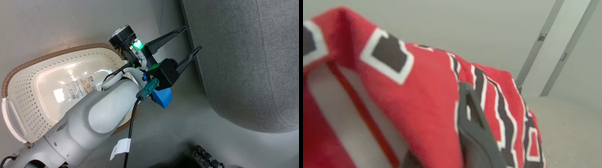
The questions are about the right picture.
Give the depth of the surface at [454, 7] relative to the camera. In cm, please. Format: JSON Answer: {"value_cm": 75.8}
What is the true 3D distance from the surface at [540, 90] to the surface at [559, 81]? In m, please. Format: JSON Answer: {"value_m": 0.105}
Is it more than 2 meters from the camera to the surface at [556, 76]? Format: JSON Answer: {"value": false}
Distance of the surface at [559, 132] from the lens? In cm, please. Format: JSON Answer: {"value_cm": 54.0}
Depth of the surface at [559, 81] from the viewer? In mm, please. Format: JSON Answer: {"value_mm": 1192}
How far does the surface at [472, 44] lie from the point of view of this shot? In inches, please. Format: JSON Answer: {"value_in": 35.5}
